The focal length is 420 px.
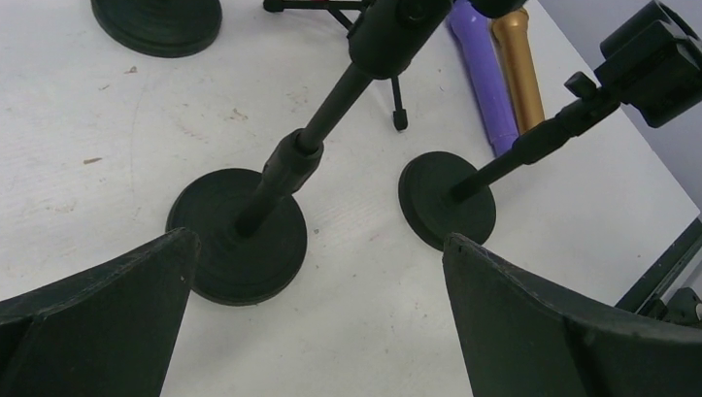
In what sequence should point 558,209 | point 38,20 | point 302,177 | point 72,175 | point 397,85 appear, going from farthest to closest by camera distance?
1. point 558,209
2. point 397,85
3. point 38,20
4. point 72,175
5. point 302,177

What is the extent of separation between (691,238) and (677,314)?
156mm

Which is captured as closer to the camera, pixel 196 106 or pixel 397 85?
pixel 196 106

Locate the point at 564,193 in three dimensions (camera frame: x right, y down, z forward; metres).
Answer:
(0.264, -0.006, 0.529)

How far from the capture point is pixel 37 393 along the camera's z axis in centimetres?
6.9

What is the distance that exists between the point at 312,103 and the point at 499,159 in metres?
0.187

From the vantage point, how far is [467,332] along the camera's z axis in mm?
124

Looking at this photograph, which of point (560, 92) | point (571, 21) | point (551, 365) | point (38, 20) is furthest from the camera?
point (571, 21)

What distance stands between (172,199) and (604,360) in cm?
31.8

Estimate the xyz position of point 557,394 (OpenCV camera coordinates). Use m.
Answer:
(0.036, 0.034, 0.075)

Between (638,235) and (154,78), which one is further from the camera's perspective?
(638,235)

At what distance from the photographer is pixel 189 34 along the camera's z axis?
37.5 cm

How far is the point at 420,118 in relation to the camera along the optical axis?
478mm

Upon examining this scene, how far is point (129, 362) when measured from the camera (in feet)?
0.332

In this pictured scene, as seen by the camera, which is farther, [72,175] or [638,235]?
[638,235]

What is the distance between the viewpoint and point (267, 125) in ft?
1.274

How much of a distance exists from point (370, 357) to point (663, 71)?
0.906ft

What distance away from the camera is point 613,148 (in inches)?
24.23

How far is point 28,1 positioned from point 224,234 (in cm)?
26.3

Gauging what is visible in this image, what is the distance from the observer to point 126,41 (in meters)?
0.353

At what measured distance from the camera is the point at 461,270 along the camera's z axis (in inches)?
5.09

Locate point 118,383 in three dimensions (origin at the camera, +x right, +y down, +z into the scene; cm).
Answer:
(-5.5, 4.4, 9.6)

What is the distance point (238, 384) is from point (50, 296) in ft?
0.784
